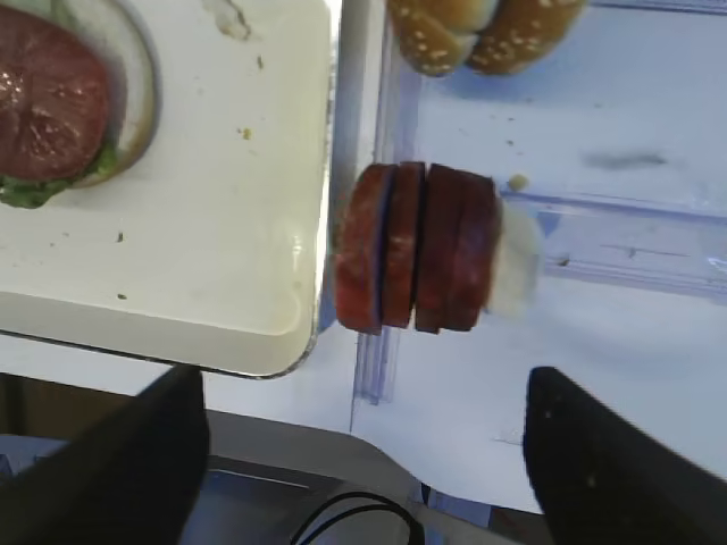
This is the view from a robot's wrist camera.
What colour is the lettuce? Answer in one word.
Green
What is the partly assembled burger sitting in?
The partly assembled burger is in the cream-coloured tray on the left.
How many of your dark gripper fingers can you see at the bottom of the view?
Two
How distant is the tray near (206, 329) from the gripper fingertips (inches)? A rough figure will do. Just the number.
7
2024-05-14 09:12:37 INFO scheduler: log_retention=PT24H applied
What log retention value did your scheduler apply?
PT24H
Lateral offset direction of the meat patties near (401, 249) relative to the TCP: left or right?
right
